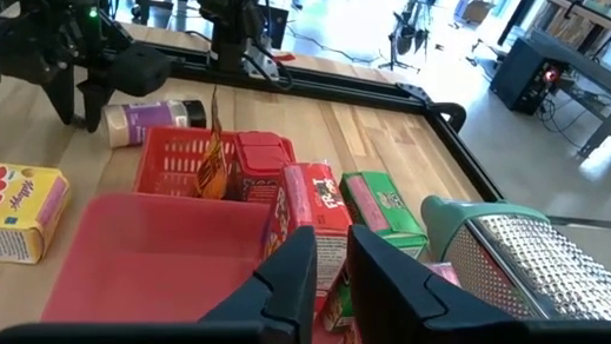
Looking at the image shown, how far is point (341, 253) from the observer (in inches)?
10.07

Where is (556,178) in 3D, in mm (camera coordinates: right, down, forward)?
(1651, 44, 2507)

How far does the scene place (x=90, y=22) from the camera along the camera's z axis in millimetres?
370

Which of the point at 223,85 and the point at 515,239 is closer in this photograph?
the point at 515,239

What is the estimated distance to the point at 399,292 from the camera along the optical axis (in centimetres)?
6.7

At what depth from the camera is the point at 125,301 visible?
0.982 feet

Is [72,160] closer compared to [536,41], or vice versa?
[72,160]

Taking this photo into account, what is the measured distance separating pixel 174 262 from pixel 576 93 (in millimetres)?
3577

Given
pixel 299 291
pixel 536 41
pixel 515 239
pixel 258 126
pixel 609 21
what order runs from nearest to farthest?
pixel 299 291
pixel 515 239
pixel 258 126
pixel 609 21
pixel 536 41

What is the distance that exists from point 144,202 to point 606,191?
3097mm

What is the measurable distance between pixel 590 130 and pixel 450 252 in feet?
11.13

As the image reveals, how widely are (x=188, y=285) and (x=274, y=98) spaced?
1.207ft

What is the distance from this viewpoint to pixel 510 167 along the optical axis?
2.45 metres

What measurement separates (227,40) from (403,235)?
43.8 cm

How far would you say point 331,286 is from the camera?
0.28m

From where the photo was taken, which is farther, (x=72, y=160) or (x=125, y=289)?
(x=72, y=160)

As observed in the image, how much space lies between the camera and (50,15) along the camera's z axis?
0.34 metres

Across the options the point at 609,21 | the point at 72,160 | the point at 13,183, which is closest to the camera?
the point at 13,183

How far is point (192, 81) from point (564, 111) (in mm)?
3551

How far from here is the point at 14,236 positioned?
282mm

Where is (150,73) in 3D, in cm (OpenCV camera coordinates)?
(-16.1, -10.1, 39.5)

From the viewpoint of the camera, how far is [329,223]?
0.25 meters

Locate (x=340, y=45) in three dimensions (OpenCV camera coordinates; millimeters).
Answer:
(300, -1072, 3267)
